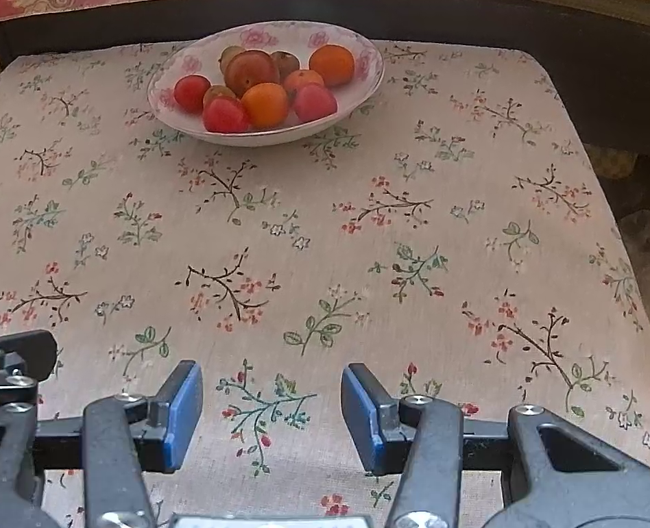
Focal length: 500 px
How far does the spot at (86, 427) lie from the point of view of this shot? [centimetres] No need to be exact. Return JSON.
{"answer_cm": 8}
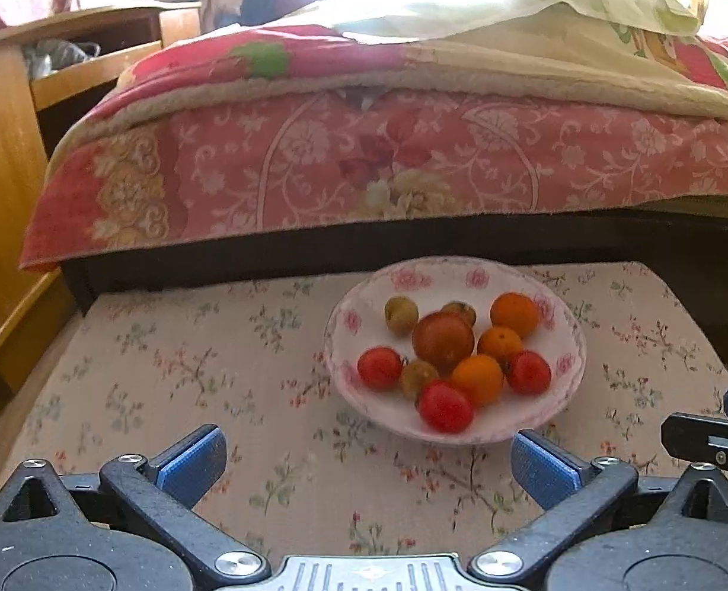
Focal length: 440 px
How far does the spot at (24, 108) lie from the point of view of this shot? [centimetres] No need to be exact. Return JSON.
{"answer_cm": 62}
